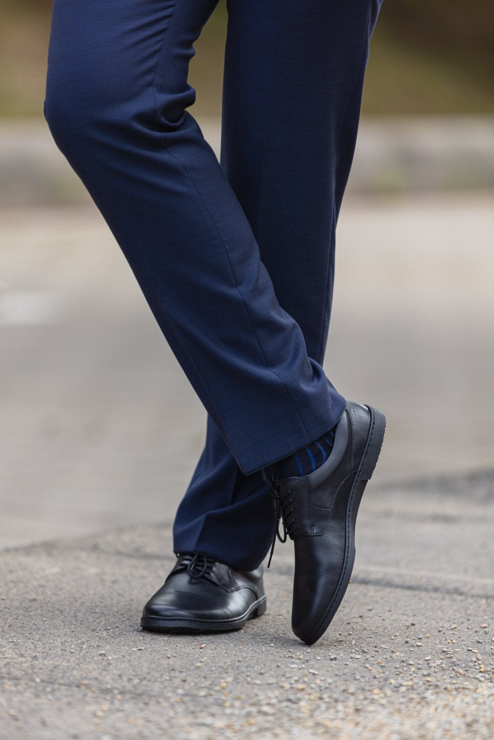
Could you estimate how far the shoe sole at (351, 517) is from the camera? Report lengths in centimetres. Around 175.2 centimetres.
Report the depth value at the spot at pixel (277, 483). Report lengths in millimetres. 1714 millimetres or so.
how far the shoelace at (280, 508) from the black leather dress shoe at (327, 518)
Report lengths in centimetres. 5.4 centimetres or so.
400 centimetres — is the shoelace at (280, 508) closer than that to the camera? yes
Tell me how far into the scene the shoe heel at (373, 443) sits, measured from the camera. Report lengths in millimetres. Roughly 1764 millimetres from the viewpoint.
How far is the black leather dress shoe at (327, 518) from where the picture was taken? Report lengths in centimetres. I'd estimate 172.6 centimetres.
